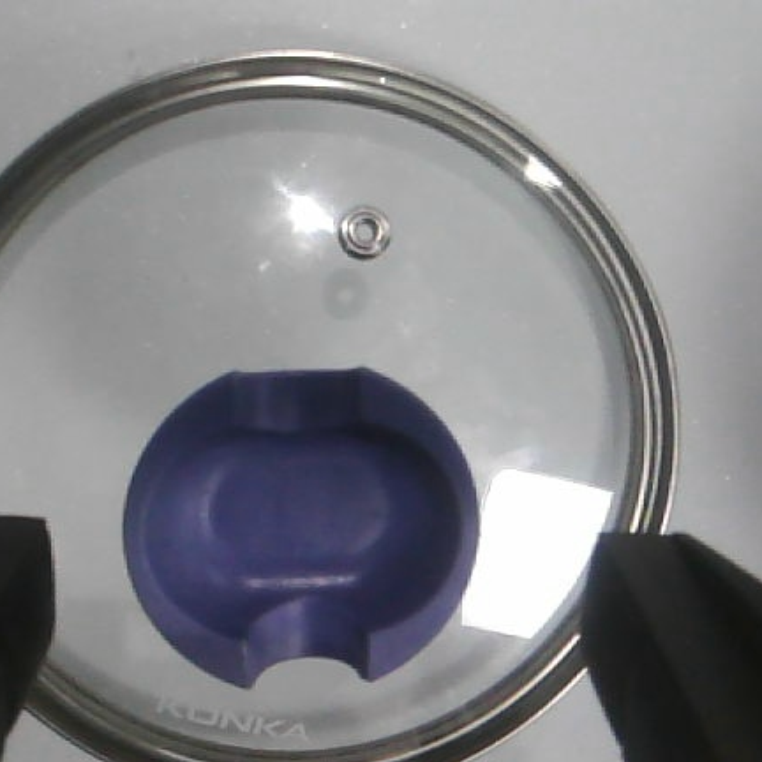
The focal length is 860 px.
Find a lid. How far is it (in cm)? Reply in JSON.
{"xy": [306, 224], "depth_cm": 19.6}
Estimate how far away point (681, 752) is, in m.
0.079
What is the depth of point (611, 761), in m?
0.227
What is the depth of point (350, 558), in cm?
15.6
